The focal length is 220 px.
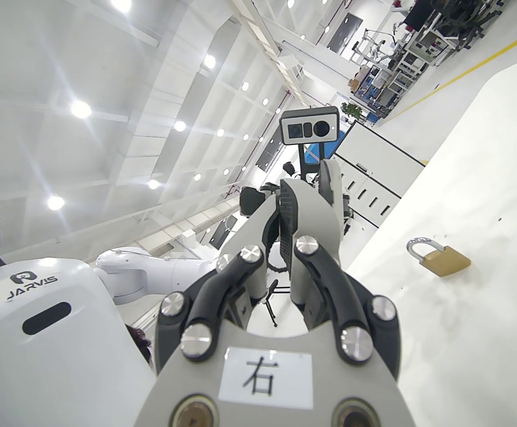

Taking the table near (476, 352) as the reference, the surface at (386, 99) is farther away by 4.95 m.
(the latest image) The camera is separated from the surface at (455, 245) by 0.27 m.
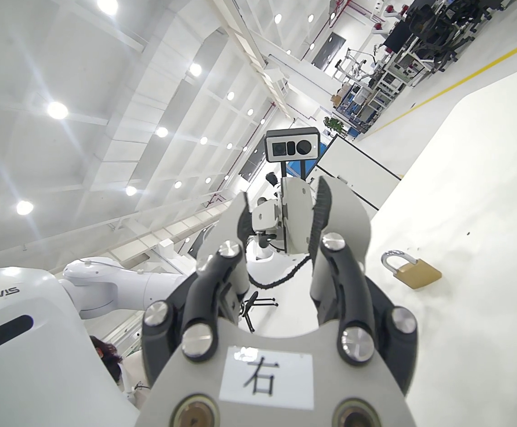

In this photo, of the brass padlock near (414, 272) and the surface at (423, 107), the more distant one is the surface at (423, 107).
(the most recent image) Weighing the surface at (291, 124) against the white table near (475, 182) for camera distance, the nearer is the white table near (475, 182).
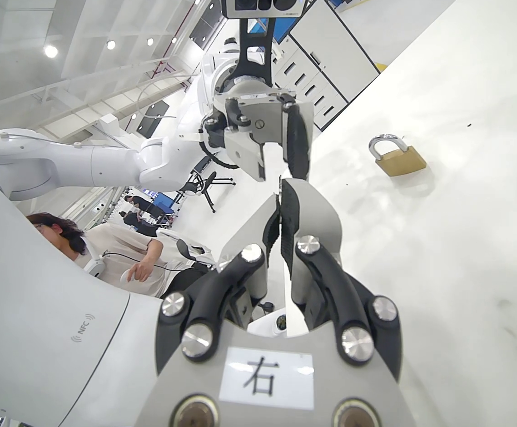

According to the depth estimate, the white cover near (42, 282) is 0.31 m from the camera.
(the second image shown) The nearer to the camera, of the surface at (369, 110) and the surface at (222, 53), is the surface at (222, 53).
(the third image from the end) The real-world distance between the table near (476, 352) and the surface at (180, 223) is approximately 6.32 m.
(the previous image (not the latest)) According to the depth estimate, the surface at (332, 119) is 5.73 m from the camera.
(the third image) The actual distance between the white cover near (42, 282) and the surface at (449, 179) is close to 0.53 m.
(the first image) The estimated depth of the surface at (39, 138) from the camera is 2.46 m.
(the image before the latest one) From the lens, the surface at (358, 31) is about 5.30 m away.
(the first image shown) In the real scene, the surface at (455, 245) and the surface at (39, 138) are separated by 3.76 m, point to point.
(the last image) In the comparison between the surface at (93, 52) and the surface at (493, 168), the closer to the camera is the surface at (493, 168).
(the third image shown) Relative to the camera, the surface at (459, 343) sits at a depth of 0.14 m.
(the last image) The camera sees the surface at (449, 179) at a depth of 0.19 m.
